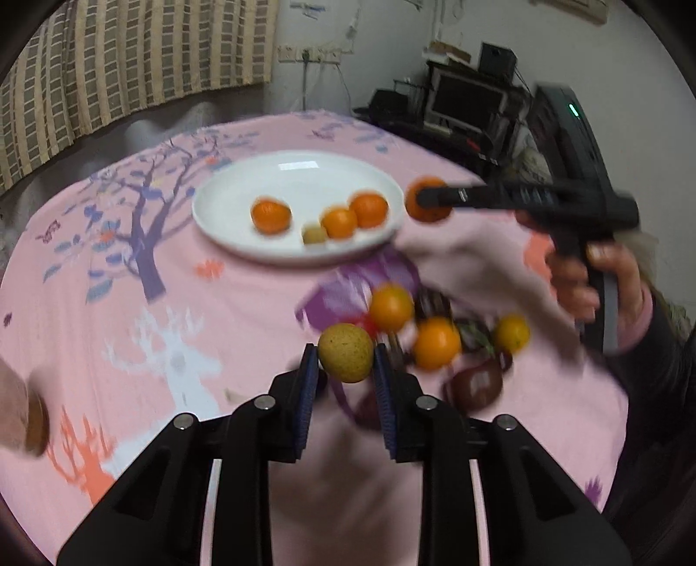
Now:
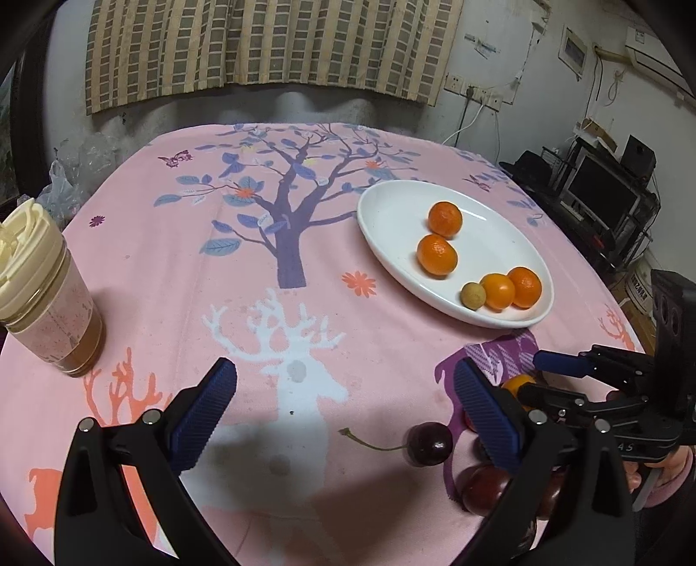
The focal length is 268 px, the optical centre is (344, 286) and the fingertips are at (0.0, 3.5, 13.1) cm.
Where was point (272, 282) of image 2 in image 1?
[142, 299]
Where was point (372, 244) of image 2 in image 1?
[209, 233]
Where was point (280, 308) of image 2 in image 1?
[151, 317]
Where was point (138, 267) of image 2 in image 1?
[47, 340]
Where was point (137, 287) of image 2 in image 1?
[51, 356]
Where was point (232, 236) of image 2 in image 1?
[105, 278]
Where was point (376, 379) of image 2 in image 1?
[242, 341]
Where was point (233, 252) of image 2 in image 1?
[109, 290]
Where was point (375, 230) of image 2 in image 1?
[211, 220]
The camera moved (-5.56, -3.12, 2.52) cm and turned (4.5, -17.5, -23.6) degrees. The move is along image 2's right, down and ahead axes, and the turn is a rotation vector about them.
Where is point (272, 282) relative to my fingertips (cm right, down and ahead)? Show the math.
In image 1: (142, 299)
Lens distortion: too large to triangulate
Estimated depth ≈ 22.7 cm
Right of the camera = (x - centre x) × depth / focal length = (272 - 344) × 22.7 / 268 = -6.1 cm
Down from the camera = (y - centre y) × depth / focal length = (282 - 286) × 22.7 / 268 = -0.3 cm
From the fingertips = (right, down, depth) - fingertips = (-6.1, -0.3, 22.7) - (0.0, 3.5, 13.1) = (-6.1, -3.8, 9.6) cm
Between the fingers? no
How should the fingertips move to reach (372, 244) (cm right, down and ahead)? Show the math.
In image 1: (209, 233)
Lens distortion: too large to triangulate
Estimated depth ≈ 23.3 cm
Right of the camera = (x - centre x) × depth / focal length = (372 - 344) × 23.3 / 268 = 2.4 cm
Down from the camera = (y - centre y) × depth / focal length = (244 - 286) × 23.3 / 268 = -3.7 cm
From the fingertips = (right, down, depth) - fingertips = (2.4, -3.7, 23.3) - (0.0, 3.5, 13.1) = (2.4, -7.2, 10.2) cm
Between the fingers? no
